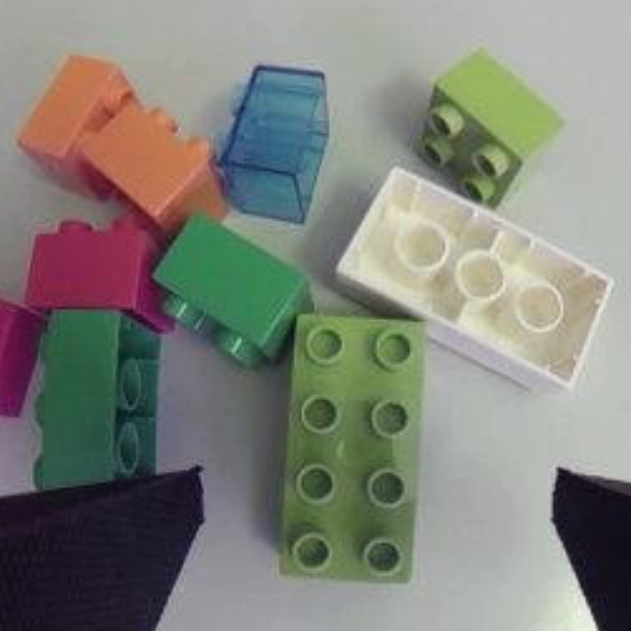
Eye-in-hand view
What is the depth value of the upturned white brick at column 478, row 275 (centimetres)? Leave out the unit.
14.2
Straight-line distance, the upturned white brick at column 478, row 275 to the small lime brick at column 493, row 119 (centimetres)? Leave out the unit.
4.0
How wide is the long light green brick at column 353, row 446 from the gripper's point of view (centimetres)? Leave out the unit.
3.0
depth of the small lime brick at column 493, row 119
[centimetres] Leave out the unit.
13.5
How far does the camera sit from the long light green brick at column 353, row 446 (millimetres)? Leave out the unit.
129
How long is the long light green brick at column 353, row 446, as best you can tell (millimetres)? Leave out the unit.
61
